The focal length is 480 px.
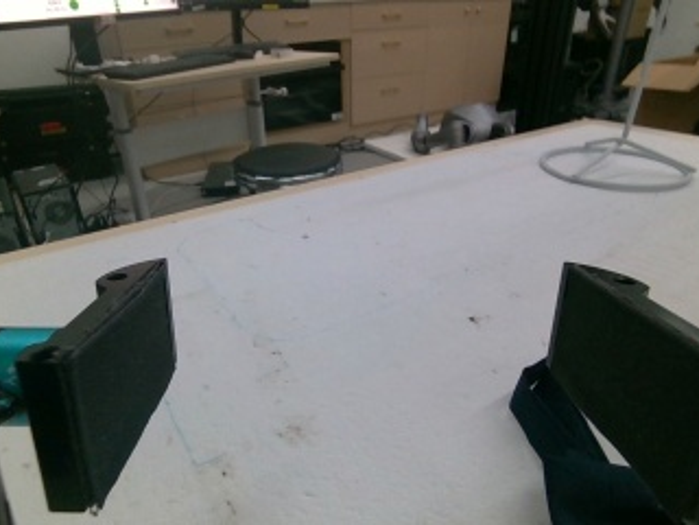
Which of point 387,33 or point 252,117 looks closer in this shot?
point 252,117

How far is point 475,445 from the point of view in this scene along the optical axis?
203mm

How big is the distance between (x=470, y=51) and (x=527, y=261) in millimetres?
3302

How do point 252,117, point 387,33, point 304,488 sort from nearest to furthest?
point 304,488
point 252,117
point 387,33

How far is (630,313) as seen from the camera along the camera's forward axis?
0.264 feet

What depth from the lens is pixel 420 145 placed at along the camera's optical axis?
265.6 cm

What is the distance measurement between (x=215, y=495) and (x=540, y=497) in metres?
0.123

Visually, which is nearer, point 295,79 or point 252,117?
point 252,117

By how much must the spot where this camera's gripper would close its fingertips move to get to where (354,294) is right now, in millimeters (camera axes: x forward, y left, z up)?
(194, -2, -13)

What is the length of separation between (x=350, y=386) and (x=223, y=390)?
6.3 cm

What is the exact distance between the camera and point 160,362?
0.085 metres

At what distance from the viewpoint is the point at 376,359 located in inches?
9.86

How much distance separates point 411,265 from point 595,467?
0.192 metres

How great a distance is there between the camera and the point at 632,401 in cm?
7.9

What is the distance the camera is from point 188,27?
2.282 metres

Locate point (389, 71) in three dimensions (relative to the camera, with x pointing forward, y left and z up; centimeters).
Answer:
(298.6, -24.7, 119.6)

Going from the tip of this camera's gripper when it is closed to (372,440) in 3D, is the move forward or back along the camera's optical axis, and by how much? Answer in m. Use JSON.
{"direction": "forward", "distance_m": 0.090}

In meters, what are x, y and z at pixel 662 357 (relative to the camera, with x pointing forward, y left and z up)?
(0.073, -0.046, -0.014)

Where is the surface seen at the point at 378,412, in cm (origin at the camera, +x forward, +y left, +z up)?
(21.8, -1.3, -6.8)

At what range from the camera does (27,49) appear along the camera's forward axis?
240.0 centimetres

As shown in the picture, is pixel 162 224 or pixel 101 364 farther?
pixel 162 224

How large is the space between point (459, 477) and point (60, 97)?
2672mm

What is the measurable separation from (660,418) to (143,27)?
8.535 feet

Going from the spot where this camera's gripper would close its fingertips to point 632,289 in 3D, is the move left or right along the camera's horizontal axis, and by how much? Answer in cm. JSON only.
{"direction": "right", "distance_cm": 4.9}

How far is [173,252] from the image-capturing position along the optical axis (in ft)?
1.178

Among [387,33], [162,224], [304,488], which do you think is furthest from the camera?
[387,33]

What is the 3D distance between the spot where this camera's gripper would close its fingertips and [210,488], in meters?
0.120
